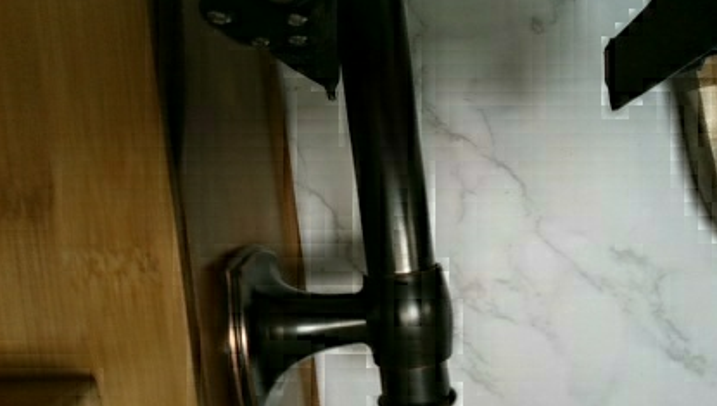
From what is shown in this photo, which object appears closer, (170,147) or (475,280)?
(170,147)

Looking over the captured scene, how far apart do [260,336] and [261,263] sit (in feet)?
0.07

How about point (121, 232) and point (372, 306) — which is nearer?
point (121, 232)

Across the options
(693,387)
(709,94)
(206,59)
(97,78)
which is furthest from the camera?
(693,387)

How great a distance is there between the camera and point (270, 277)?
0.554 ft

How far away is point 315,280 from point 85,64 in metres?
0.15

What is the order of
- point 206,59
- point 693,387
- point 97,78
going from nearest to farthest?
point 97,78 → point 206,59 → point 693,387

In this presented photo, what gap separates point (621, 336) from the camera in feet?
0.77

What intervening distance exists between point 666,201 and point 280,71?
0.18m

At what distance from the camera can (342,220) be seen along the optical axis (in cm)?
24.4

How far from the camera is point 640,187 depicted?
0.23 m

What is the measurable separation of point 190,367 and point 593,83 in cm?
19.9

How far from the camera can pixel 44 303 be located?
12.1cm

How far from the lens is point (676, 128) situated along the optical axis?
0.746ft

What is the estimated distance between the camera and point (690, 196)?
22.8cm

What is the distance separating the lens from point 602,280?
234 millimetres

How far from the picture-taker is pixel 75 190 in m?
0.12

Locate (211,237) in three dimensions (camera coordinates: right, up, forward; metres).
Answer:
(-0.038, -0.009, 0.139)

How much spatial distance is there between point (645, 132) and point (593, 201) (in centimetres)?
3.7

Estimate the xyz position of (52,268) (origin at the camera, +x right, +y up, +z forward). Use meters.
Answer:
(-0.068, -0.015, 0.120)

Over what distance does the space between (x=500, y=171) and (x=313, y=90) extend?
92 mm

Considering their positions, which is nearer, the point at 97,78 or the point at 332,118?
the point at 97,78

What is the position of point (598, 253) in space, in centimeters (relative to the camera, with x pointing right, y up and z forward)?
(10.6, -2.2, 23.4)
